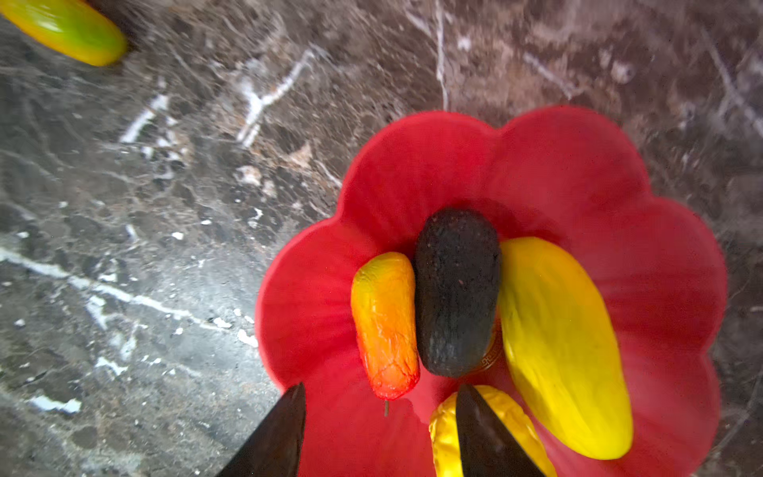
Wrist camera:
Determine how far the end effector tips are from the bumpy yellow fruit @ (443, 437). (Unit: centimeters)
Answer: 7.9 cm
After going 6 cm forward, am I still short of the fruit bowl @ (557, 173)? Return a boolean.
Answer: True
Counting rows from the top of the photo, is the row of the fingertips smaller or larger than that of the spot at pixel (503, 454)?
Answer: Smaller
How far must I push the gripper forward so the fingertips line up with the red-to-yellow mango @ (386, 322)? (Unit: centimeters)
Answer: 5.0 cm
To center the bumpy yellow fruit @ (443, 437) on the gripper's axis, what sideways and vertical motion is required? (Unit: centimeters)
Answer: Right: 3.7 cm, down: 6.6 cm
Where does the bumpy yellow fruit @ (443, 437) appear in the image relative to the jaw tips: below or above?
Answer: Below
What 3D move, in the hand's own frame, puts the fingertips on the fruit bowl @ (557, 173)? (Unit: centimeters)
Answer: Right: 10.2 cm, up: 5.3 cm, forward: 8.8 cm
